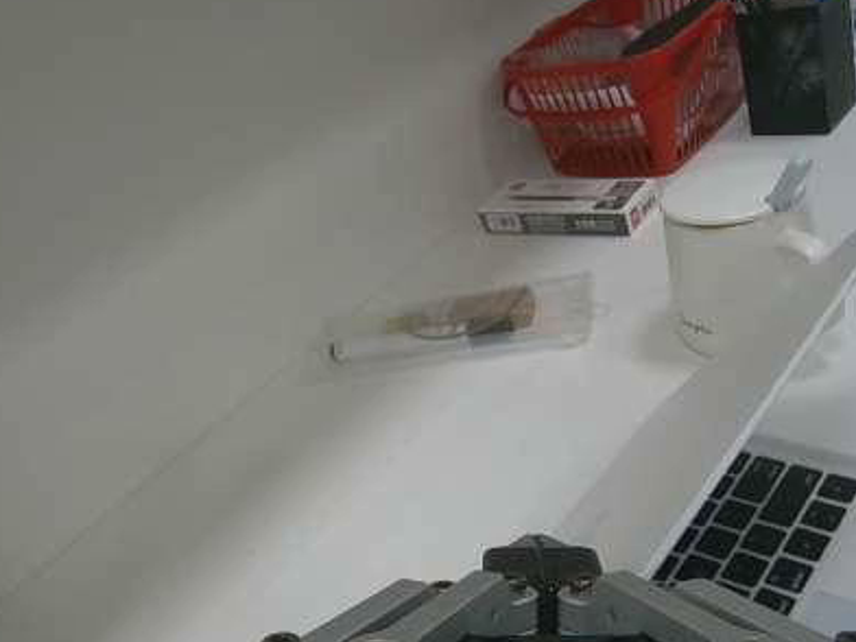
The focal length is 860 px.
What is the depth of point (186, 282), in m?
0.601
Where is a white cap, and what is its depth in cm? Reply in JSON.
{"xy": [721, 197], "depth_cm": 49.1}
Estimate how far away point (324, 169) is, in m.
0.677
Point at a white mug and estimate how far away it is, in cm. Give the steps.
Pixel: (736, 252)
Opposite edges: (672, 272), (814, 238)
Span in the image = √((814 - 672)² + (272 - 238)²) = 146 px
Actual span ≈ 8.2 cm
Distance = focal length × actual span / span in the image = 860 × 8.2 / 146 = 48.3 cm
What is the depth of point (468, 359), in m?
0.612
